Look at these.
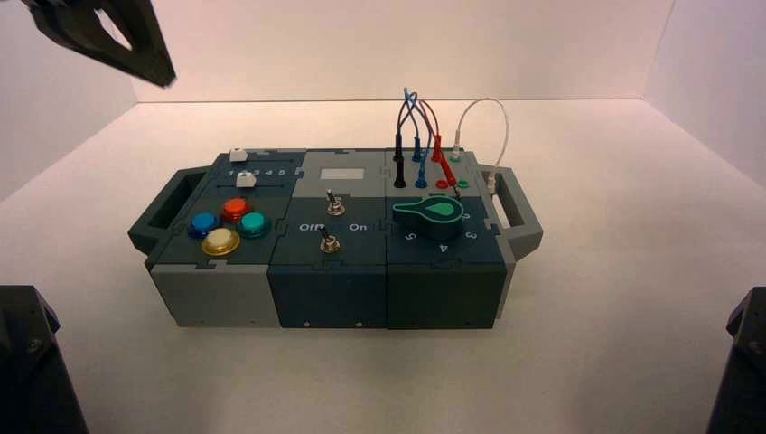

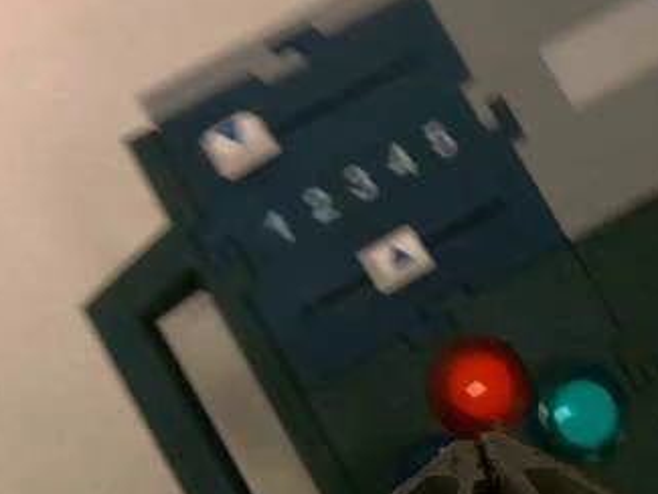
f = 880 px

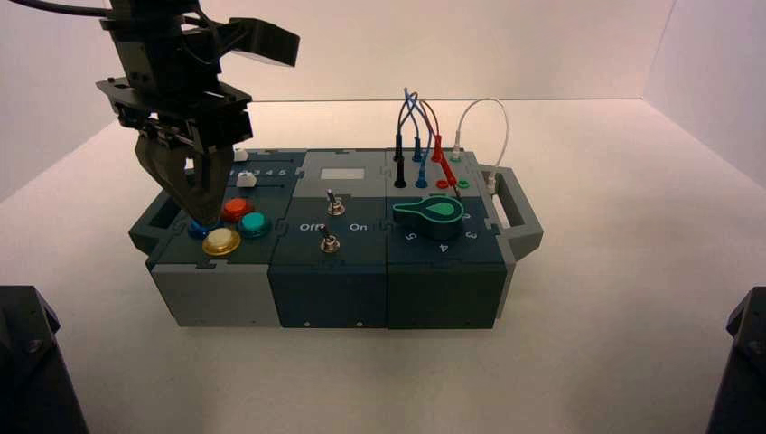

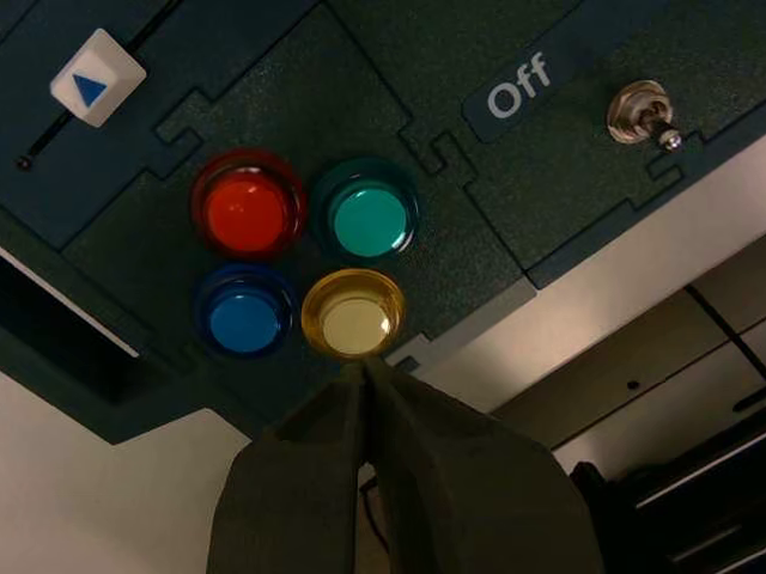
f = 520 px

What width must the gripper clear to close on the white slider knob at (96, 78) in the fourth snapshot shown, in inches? Around 0.7 inches, I'd say.
